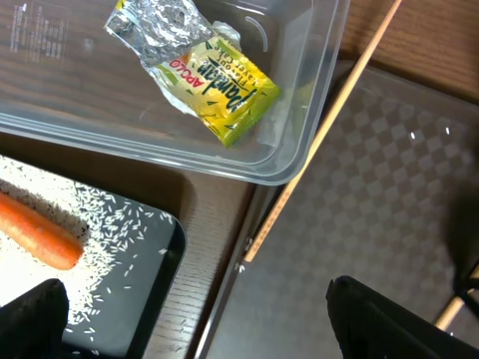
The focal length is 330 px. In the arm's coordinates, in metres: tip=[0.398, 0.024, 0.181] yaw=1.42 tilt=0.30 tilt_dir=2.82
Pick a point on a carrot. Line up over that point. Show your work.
Carrot: at (40, 235)
Where the gripper would land: (186, 184)
Gap right in the image ~ -0.116 m
Gap up in the image ~ -0.037 m
Image right, in the arm's axes = (cos(yaw), sin(yaw)) = (cos(1.42), sin(1.42)) = (0.150, 0.989)
Image up, in the arm's axes = (-sin(yaw), cos(yaw)) = (-0.989, 0.150)
Move = gap right * image right + gap up * image up = -0.116 * (0.150, 0.989) + (-0.037) * (-0.989, 0.150) = (0.019, -0.120) m
Target = tip + move = (0.398, 0.024) + (0.019, -0.120) = (0.417, -0.096) m
Length of the move = sqrt(0.019**2 + (-0.120)**2) = 0.121 m
Lined up already (within 0.02 m)? 0.121 >= 0.02, so no
